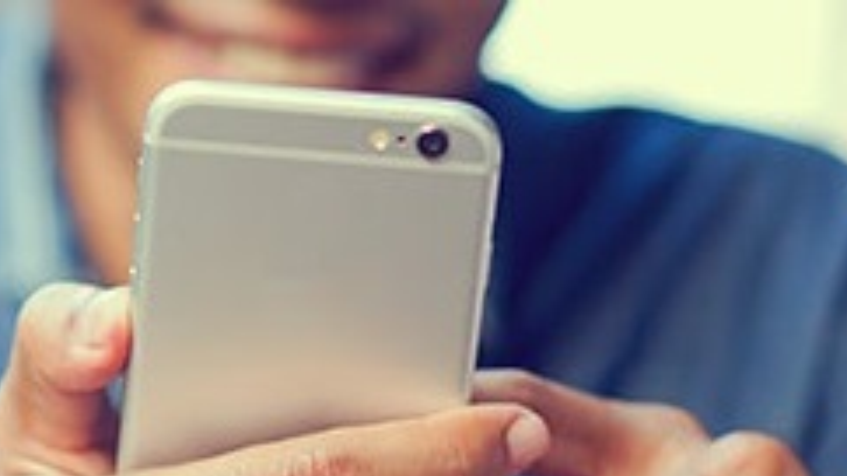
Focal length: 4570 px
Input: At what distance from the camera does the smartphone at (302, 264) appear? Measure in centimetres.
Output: 86.1 cm
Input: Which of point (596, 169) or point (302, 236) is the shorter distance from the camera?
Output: point (302, 236)
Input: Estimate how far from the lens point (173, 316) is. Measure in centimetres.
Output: 85.9 cm
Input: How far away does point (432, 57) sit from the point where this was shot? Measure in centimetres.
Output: 100.7 cm
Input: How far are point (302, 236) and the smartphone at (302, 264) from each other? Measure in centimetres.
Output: 0.5 cm
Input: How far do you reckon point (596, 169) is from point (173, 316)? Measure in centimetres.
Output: 23.6 cm
